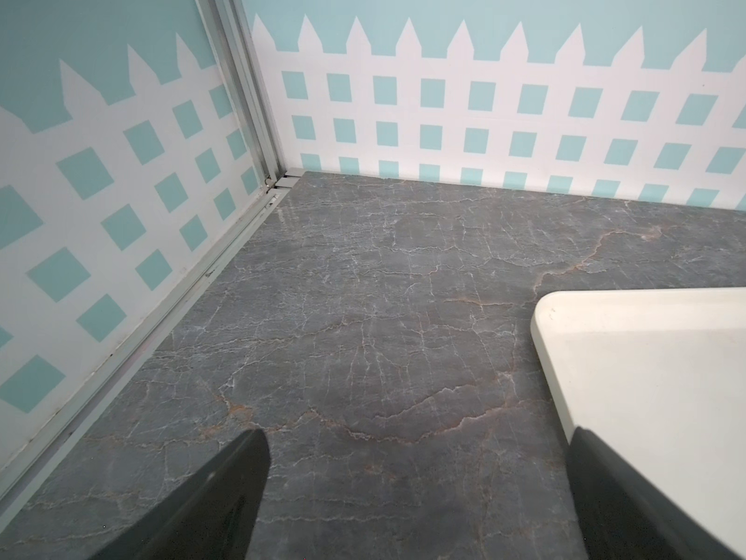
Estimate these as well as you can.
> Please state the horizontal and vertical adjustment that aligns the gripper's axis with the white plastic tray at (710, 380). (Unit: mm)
To center the white plastic tray at (710, 380) on the tool axis, the gripper moves 204mm to the right and 72mm down.
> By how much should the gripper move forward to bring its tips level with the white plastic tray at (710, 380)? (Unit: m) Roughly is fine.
Along where the gripper points, the separation between its tips and the white plastic tray at (710, 380) is 0.10m.
